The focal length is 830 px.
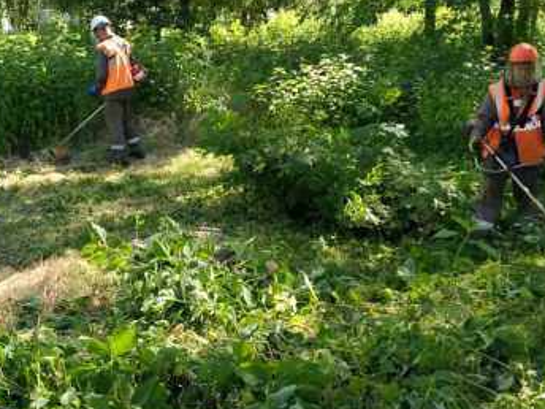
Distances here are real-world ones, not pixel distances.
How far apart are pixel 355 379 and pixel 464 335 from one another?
2.63 ft

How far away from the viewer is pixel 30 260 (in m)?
6.63

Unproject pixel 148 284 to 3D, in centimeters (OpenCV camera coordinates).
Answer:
(-79, 50, 525)

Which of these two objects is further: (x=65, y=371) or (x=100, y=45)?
(x=100, y=45)

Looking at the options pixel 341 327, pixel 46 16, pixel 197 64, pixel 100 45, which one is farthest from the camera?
pixel 46 16

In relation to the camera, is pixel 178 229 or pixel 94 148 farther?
pixel 94 148

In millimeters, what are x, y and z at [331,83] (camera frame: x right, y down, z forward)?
(668, -1365, 9294)

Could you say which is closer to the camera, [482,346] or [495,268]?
[482,346]

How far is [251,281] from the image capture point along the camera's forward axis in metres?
5.52

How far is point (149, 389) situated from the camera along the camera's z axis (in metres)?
3.80

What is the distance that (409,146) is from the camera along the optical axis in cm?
917

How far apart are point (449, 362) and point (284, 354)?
0.91 metres

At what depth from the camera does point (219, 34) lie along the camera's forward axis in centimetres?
1511

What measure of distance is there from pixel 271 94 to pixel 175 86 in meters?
2.76

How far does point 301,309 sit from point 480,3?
9075mm

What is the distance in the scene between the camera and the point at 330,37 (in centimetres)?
1359

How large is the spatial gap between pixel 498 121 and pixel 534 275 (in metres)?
1.67

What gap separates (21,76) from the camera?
1090cm

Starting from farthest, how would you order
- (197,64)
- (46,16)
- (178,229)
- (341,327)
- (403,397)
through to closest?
(46,16)
(197,64)
(178,229)
(341,327)
(403,397)

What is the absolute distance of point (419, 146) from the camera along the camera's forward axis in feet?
29.9

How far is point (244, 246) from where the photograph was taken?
5.78 meters

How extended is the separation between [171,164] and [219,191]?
65.1 inches

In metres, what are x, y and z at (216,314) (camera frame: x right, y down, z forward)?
(-0.34, 0.66, 4.97)
